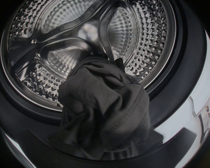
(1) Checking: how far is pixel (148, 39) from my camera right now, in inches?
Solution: 6.7
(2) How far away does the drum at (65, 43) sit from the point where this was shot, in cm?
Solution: 16.9
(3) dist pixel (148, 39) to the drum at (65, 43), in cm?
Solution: 35.1
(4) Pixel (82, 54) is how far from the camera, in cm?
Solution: 22.6
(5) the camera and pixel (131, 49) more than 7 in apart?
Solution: Yes.
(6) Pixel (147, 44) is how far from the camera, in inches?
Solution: 7.4
